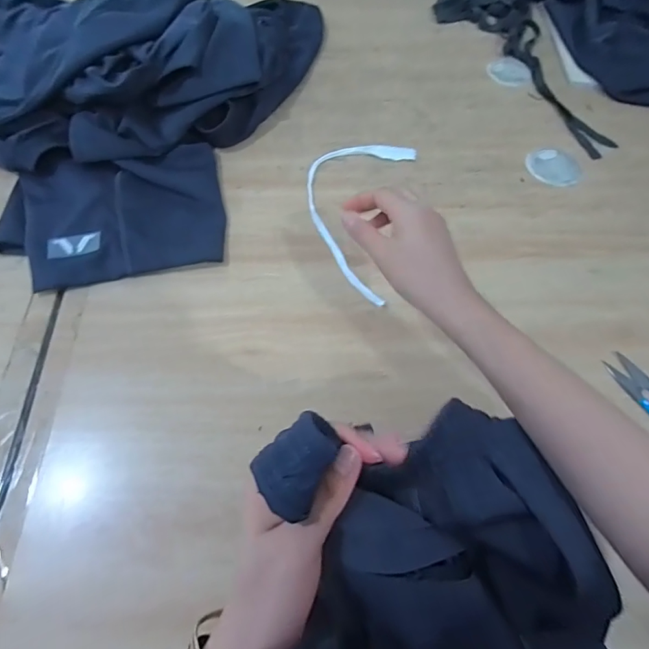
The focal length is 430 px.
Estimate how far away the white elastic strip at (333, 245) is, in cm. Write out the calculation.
Edge pixels: (406, 147), (372, 304)
Physical size ≈ 19.6 cm
Apparent size = √((406 − 372)² + (304 − 147)²) = 161 px
Depth = focal length × physical size ÷ apparent size = 430 × 19.6 ÷ 161 = 52.3 cm
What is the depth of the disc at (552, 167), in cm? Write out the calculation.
Edge pixels: (525, 157), (580, 178)
Physical size ≈ 7.7 cm
Apparent size = √((580 − 525)² + (178 − 157)²) = 59 px
Depth = focal length × physical size ÷ apparent size = 430 × 7.7 ÷ 59 = 56.1 cm
